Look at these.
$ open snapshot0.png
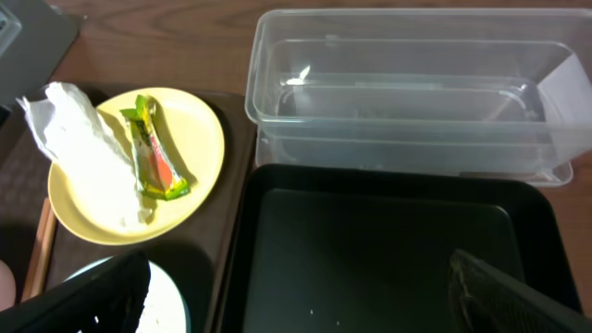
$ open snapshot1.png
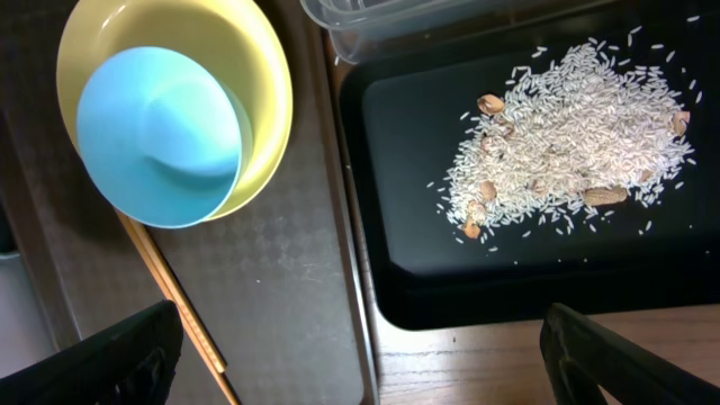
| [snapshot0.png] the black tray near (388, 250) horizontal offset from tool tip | Right 0.090 m |
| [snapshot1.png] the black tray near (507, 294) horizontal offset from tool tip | Right 0.114 m |
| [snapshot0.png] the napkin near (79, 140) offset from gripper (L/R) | Left 0.232 m |
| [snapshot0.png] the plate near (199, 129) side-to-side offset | Left 0.110 m |
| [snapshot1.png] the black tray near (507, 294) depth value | 0.277 m |
